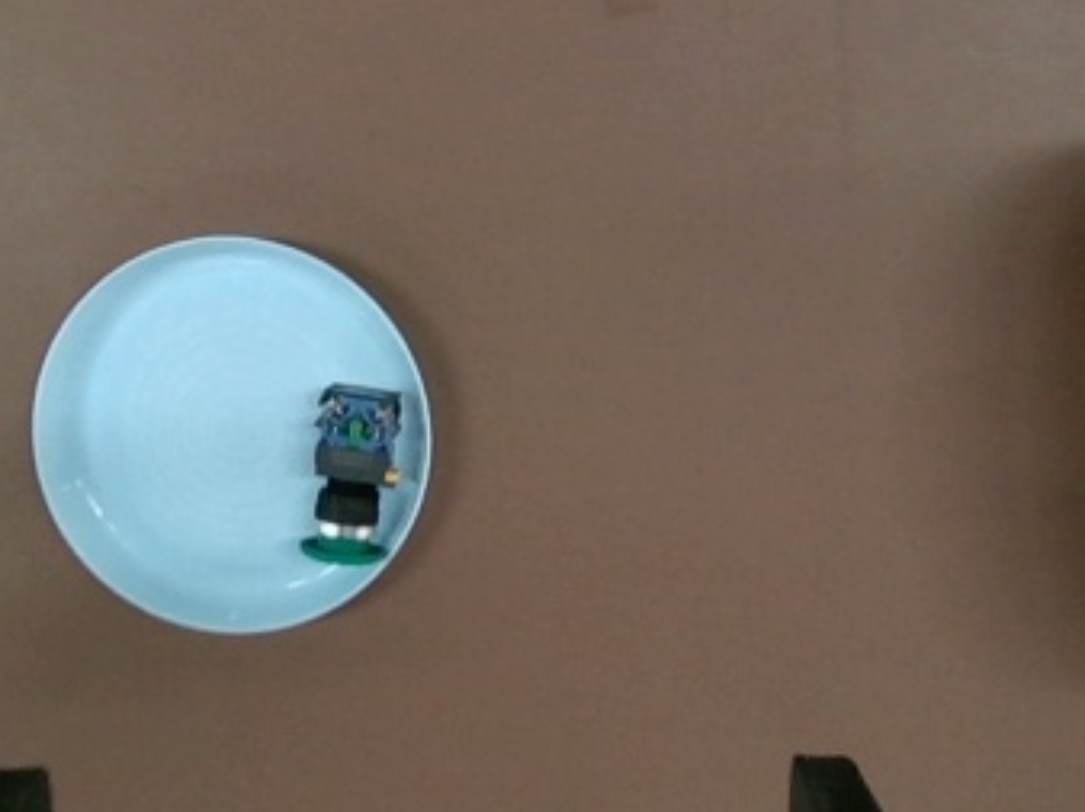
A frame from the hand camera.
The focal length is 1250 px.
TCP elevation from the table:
0.42 m.
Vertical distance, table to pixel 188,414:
0.00 m.
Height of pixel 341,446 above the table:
0.03 m.
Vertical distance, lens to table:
0.57 m.
